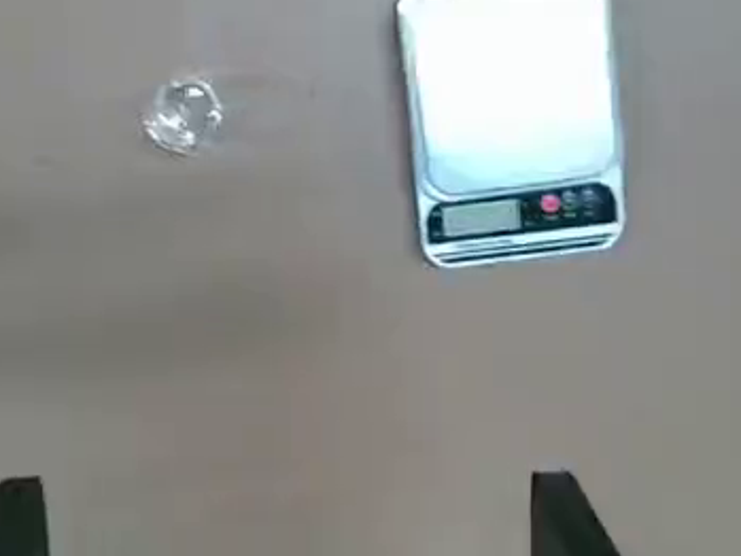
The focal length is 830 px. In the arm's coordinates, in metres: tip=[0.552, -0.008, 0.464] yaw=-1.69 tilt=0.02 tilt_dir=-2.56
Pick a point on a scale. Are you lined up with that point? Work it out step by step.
Scale: pixel (506, 54)
Going straight down, the gripper lands at: (323, 182)
Error right in the image ~ 0.126 m
Error up in the image ~ 0.091 m
Image right, in the arm's axes = (cos(yaw), sin(yaw)) = (cos(-1.69), sin(-1.69)) = (-0.119, -0.993)
Image up, in the arm's axes = (-sin(yaw), cos(yaw)) = (0.993, -0.119)
Move = error right * image right + error up * image up = 0.126 * (-0.119, -0.993) + 0.091 * (0.993, -0.119) = (0.075, -0.136) m
New position = tip + move = (0.552, -0.008) + (0.075, -0.136) = (0.627, -0.144) m
Distance to move = sqrt(0.075**2 + (-0.136)**2) = 0.155 m
Lined up (within 0.02 m)? 0.155 >= 0.02, so no
